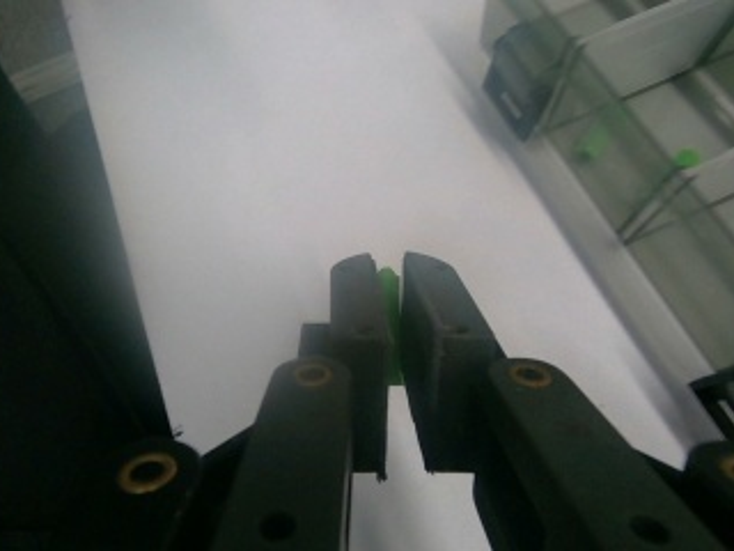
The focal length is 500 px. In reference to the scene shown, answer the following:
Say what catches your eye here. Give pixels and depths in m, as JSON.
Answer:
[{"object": "box", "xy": [682, 216], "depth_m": 0.129}]

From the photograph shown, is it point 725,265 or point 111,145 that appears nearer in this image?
point 725,265

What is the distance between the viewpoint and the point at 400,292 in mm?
108

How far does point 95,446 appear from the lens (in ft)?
0.535

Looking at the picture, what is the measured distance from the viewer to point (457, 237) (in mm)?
171

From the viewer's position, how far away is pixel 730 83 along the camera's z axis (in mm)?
177

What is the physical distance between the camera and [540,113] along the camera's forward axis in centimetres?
16.5

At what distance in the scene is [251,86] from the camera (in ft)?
0.660

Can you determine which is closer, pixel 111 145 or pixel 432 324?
pixel 432 324

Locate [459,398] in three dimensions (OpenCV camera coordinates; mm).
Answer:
(14, 19, 77)

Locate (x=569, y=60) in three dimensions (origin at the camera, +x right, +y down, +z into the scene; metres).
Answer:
(0.058, -0.061, 0.145)

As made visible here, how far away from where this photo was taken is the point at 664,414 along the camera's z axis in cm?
14.7

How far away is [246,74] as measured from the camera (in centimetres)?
20.3

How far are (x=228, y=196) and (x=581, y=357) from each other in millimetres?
132

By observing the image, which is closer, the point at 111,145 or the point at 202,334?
the point at 202,334

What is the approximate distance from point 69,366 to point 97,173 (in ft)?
0.402

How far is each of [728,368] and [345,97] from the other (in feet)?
0.498
